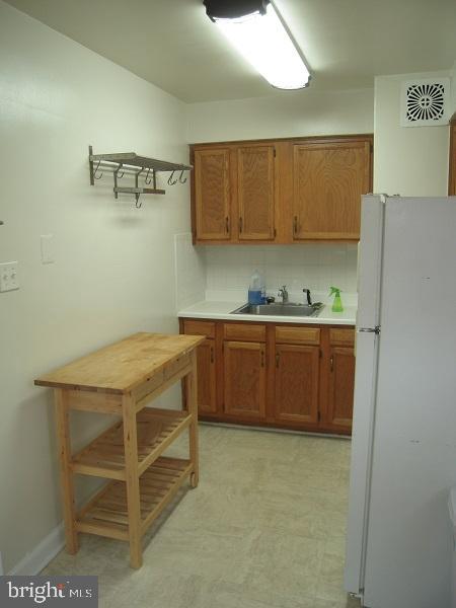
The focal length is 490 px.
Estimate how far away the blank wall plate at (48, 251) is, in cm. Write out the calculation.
Opposite edges: (47, 234), (48, 264)
Real span ~ 13.2 cm
Span in the image = sqrt((48 - 47)**2 + (264 - 234)**2) = 30 px
Depth = focal length * real span / span in the image = 490 * 13.2 / 30 = 215.6 cm
